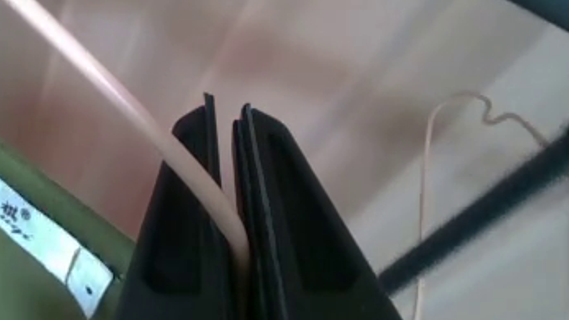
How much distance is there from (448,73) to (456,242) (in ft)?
1.038

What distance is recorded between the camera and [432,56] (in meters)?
0.598

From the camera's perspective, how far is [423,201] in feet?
2.476

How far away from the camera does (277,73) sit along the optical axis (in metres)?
0.614

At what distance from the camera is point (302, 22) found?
0.564m

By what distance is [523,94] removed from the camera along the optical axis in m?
0.631

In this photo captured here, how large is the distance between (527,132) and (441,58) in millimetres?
154

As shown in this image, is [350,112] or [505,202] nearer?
[505,202]

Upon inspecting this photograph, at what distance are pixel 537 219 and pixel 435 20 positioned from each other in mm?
368

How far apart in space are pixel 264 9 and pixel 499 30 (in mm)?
233

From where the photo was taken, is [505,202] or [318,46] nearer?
[505,202]

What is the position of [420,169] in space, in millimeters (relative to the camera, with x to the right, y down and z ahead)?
(170, 13, 723)

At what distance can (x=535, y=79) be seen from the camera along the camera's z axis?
0.614 m

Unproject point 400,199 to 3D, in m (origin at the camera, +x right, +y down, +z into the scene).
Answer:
(0.155, 0.054, 0.769)

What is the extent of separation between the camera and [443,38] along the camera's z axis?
580mm

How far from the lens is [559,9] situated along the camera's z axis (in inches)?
8.64

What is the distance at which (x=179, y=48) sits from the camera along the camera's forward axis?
23.05 inches

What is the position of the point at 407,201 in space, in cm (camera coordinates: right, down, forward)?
(16.5, 5.6, 77.2)

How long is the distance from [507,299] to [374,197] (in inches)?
13.89

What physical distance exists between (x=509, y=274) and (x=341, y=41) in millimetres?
521
